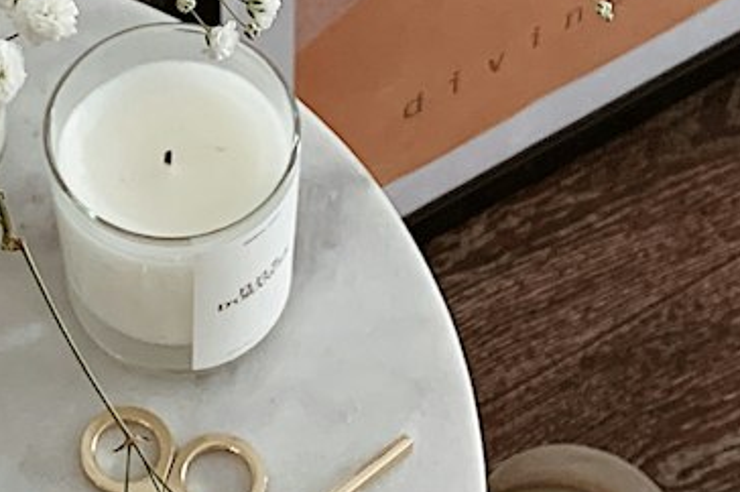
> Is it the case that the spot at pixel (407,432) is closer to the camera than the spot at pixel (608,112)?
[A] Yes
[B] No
[A]
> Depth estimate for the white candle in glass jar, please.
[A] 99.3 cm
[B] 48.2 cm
[A]
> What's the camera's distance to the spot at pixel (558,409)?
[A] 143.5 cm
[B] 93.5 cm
[A]
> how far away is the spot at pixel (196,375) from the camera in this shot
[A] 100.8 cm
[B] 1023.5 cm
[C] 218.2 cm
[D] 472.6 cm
[A]
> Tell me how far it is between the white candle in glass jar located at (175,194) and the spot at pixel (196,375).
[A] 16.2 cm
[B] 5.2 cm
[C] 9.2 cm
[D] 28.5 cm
[B]
